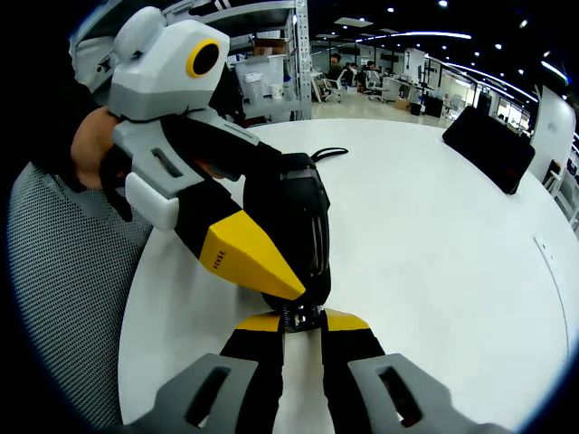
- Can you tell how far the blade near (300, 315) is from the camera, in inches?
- I'd estimate 4.5 in.
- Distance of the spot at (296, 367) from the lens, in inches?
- Around 3.9 in.
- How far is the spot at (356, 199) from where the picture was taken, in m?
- It's roughly 0.206 m from the lens.
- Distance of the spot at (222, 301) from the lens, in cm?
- Approximately 13.4 cm.
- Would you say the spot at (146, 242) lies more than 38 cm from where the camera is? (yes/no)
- no
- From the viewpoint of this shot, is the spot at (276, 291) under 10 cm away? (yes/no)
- yes
